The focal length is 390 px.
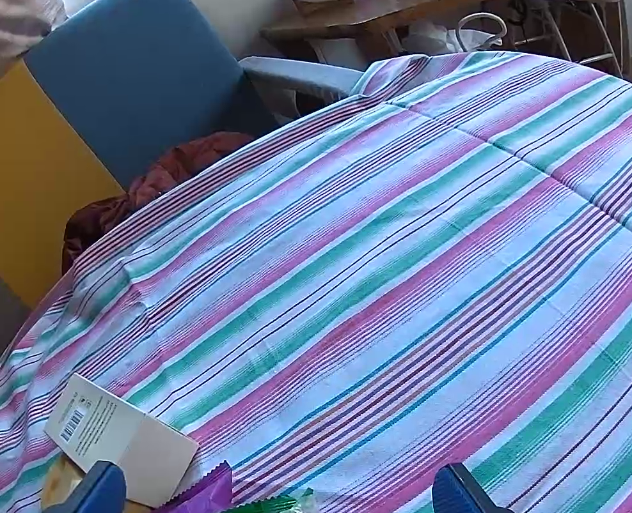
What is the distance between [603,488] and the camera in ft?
0.393

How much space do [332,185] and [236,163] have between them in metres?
0.144

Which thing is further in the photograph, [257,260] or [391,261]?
[257,260]

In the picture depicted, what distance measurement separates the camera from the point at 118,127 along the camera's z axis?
758 mm

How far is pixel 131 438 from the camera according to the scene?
0.174m

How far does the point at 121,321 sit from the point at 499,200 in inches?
13.17

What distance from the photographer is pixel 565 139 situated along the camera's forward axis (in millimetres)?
294

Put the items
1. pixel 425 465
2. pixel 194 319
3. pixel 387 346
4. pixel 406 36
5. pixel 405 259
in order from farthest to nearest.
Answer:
pixel 406 36 → pixel 194 319 → pixel 405 259 → pixel 387 346 → pixel 425 465

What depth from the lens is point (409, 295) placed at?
0.240 metres

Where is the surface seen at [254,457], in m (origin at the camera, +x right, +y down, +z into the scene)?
(-0.034, 0.111, 0.198)

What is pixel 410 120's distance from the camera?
0.385 metres

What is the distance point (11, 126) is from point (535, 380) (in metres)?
0.993

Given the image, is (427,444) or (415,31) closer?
(427,444)

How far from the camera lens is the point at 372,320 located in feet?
0.773

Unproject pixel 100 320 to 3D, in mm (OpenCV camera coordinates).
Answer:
(-210, 54, 342)

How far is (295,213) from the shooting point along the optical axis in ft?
1.101

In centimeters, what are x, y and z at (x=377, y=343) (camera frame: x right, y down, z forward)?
(3.6, 5.0, 22.3)

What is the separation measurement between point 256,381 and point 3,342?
96.7cm

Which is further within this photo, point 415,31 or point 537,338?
point 415,31

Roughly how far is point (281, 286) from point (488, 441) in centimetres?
17.7

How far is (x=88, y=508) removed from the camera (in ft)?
0.230

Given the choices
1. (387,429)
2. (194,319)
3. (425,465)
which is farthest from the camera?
(194,319)

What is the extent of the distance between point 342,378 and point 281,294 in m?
0.086
